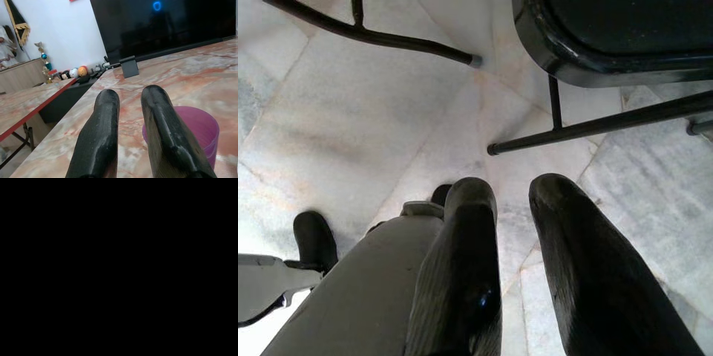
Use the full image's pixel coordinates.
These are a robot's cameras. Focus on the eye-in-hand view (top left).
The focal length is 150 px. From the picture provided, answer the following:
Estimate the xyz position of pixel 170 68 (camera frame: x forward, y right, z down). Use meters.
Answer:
(0.595, 0.203, -0.080)

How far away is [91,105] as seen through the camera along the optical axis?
50.0cm

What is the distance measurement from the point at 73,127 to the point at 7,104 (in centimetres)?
68.4

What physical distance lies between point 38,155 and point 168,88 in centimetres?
36.9

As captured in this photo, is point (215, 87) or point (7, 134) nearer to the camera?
point (215, 87)

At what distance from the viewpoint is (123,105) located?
16.77 inches

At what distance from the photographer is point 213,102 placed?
1.038ft

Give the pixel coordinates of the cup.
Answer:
[200, 126]

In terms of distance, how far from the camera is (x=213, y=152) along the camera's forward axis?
0.142 metres

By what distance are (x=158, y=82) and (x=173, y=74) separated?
7.2 centimetres

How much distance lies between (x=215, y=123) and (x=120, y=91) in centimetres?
39.1

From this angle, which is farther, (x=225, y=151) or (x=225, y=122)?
(x=225, y=122)

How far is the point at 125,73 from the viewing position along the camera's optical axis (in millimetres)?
657

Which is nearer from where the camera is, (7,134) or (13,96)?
(7,134)

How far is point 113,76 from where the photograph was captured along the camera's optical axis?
753 mm

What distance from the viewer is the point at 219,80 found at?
39.4 centimetres

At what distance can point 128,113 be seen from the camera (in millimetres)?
381

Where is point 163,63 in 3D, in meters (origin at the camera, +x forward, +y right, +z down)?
(0.696, 0.201, -0.119)
